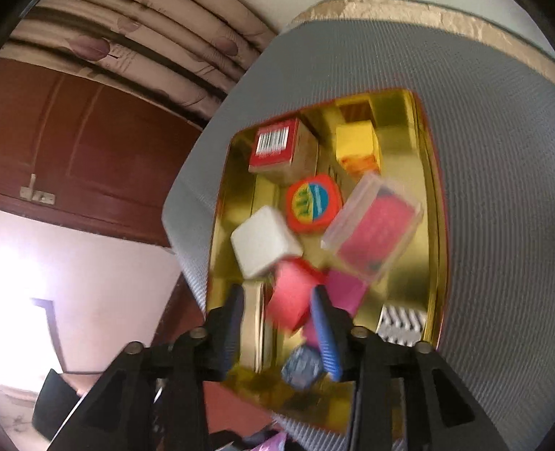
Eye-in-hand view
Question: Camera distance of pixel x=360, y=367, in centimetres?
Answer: 6.1 centimetres

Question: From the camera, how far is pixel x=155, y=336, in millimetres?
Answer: 1247 millimetres

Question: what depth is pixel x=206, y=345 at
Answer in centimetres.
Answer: 7.3 centimetres

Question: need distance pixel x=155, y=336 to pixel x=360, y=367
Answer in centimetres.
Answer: 165.3 centimetres

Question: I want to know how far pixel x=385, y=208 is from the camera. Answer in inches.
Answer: 5.8 inches

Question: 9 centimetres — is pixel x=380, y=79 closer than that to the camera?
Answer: no

